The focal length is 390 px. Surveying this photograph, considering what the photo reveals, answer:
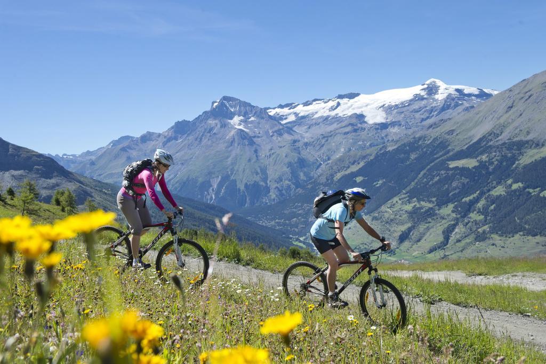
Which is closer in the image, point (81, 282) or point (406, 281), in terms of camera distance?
point (81, 282)

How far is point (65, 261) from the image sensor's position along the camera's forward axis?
6473mm

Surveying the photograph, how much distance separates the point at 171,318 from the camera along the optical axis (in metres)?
4.12

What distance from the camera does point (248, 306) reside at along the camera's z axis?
16.6 feet

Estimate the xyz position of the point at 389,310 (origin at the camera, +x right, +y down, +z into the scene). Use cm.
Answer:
(224, 248, 743)

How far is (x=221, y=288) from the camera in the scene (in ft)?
23.7

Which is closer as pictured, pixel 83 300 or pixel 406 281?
pixel 83 300

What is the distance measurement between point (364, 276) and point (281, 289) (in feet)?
29.4

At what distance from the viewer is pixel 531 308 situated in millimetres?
13656

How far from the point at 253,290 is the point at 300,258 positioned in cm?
1446

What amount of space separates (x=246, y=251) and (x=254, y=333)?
39.8 ft

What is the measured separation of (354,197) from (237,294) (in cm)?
313

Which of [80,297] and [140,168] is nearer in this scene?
[80,297]

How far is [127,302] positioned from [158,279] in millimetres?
2197

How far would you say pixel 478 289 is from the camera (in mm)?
16188

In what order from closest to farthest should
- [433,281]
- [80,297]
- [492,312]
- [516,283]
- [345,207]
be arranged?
[80,297]
[345,207]
[492,312]
[433,281]
[516,283]

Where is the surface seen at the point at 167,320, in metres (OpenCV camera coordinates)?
(-1.11, 1.46, 4.06)

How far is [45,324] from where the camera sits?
288 centimetres

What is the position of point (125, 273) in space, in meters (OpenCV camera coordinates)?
(-2.74, 1.68, 7.14)

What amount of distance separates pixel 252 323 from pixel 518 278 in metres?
24.0

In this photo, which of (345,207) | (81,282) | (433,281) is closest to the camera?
(81,282)

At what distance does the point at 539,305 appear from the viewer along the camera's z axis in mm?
13914

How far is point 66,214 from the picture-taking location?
44781 mm
